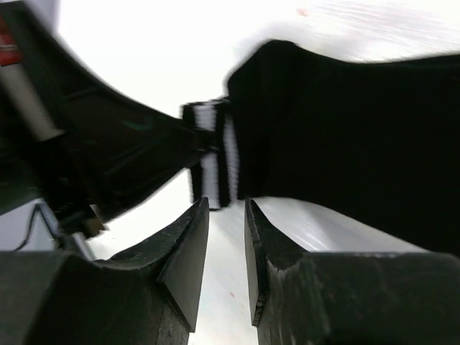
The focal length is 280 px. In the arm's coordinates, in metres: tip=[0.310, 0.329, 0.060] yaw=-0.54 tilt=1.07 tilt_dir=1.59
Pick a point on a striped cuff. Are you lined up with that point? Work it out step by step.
Striped cuff: at (214, 176)
Spot straight below the gripper: (277, 197)
Error right in the picture ≈ -0.038 m
Error up in the picture ≈ 0.013 m
Picture right, in the arm's axes = (cos(yaw), sin(yaw)) = (cos(-0.54), sin(-0.54)) = (0.858, -0.514)
Picture up, in the arm's axes = (-sin(yaw), cos(yaw)) = (0.514, 0.858)
Move = error right · picture right + error up · picture up = -0.038 · (0.858, -0.514) + 0.013 · (0.514, 0.858) = (-0.026, 0.031) m
Target = tip + move = (0.310, 0.329) + (-0.026, 0.031) = (0.284, 0.360) m
Distance to move = √((-0.026)² + 0.031²) = 0.040 m
Lined up (within 0.02 m)? 0.040 ≥ 0.02, so no
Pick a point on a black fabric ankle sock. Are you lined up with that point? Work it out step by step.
Black fabric ankle sock: at (356, 139)
Spot straight below the gripper: (277, 197)
Error right in the picture ≈ 0.050 m
Error up in the picture ≈ 0.035 m
Picture right, in the arm's axes = (cos(yaw), sin(yaw)) = (cos(-0.54), sin(-0.54)) = (0.858, -0.514)
Picture up, in the arm's axes = (-sin(yaw), cos(yaw)) = (0.514, 0.858)
Move = error right · picture right + error up · picture up = 0.050 · (0.858, -0.514) + 0.035 · (0.514, 0.858) = (0.061, 0.004) m
Target = tip + move = (0.310, 0.329) + (0.061, 0.004) = (0.371, 0.333) m
Distance to move = √(0.061² + 0.004²) = 0.061 m
Lined up (within 0.02 m)? 0.061 ≥ 0.02, so no
